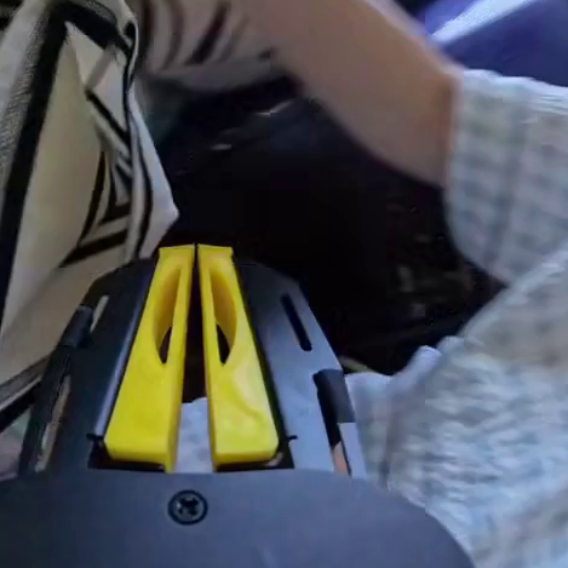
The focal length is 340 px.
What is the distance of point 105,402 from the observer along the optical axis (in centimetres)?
6.5

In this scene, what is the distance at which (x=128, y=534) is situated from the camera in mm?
43

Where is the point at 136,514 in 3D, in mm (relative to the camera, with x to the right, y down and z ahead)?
(-21, 39, 45)

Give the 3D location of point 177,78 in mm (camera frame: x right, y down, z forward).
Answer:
(-171, -355, 493)

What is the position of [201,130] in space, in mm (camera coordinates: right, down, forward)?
(-140, -275, 553)

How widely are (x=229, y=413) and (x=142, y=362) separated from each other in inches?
0.95

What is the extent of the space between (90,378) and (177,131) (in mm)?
603

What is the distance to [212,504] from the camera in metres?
0.05

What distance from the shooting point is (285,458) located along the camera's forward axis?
6.7 cm

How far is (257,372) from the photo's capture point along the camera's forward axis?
80 mm

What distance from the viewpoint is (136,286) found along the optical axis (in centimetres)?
9.3

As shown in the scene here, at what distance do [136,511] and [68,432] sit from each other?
0.02m

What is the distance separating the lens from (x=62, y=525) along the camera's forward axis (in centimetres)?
4.0

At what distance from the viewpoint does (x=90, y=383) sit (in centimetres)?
6.7

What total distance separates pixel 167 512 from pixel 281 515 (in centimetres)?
1.9

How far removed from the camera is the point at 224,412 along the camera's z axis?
7.1cm
